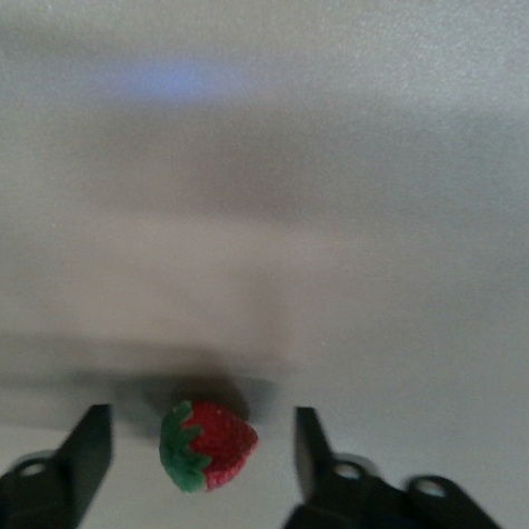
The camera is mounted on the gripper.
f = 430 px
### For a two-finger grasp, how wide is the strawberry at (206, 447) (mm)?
31 millimeters.

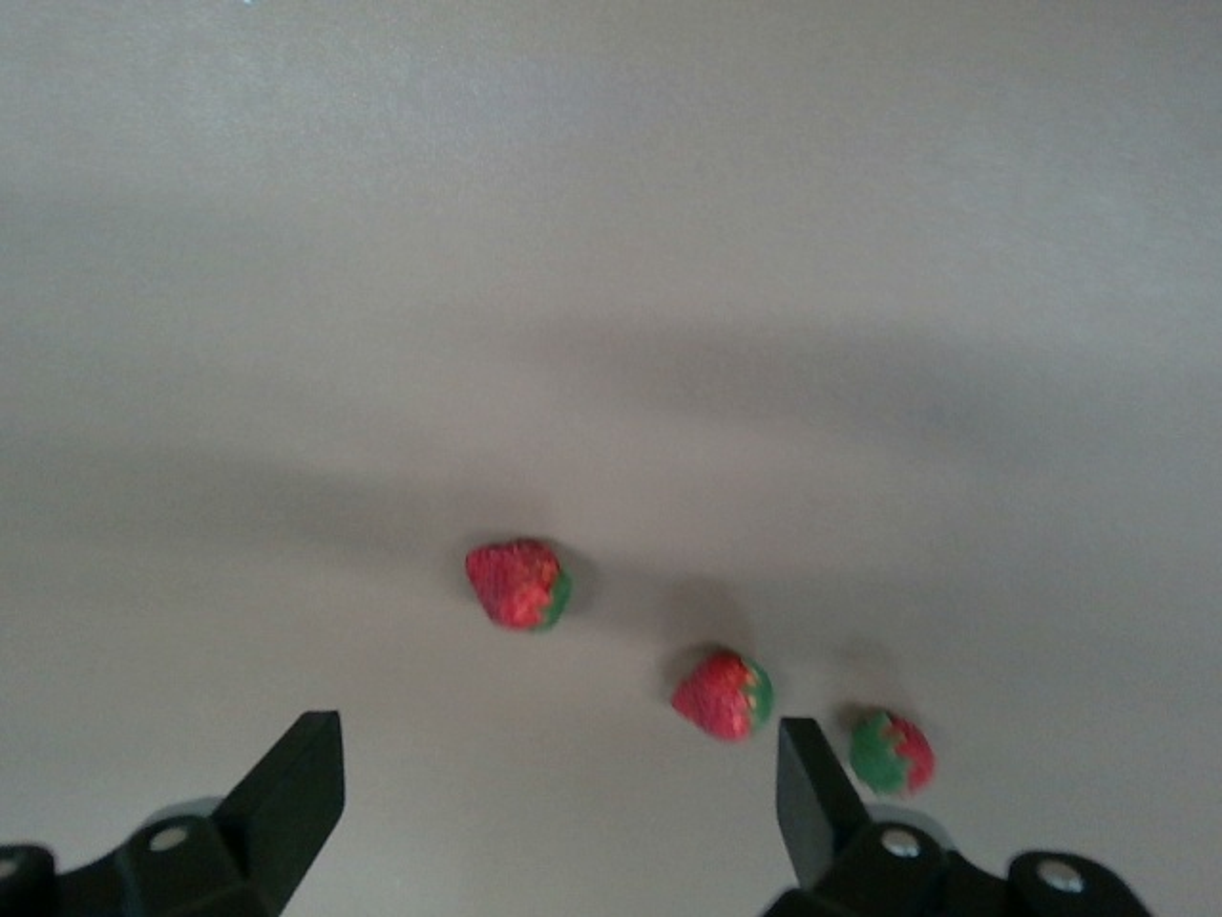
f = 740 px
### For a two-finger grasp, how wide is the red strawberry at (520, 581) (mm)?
30 millimeters.

